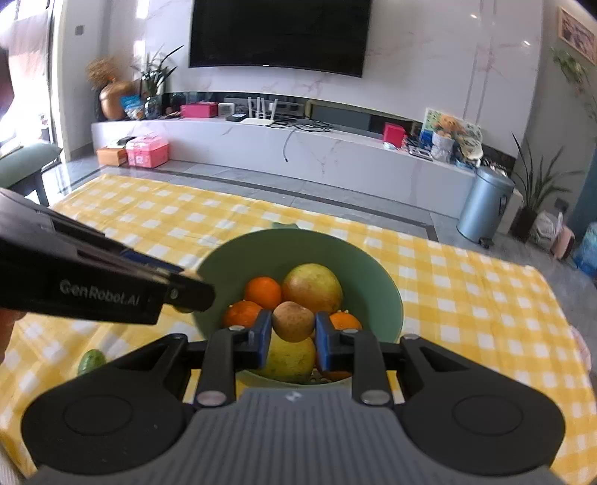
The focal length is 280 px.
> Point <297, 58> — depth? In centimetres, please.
143.1 centimetres
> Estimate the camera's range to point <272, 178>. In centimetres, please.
170.9 centimetres
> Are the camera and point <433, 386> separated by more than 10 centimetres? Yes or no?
no
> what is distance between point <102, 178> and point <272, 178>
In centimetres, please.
119.1 centimetres
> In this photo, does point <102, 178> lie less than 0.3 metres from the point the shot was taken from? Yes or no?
no
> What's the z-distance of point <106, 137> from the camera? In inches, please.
75.5 inches
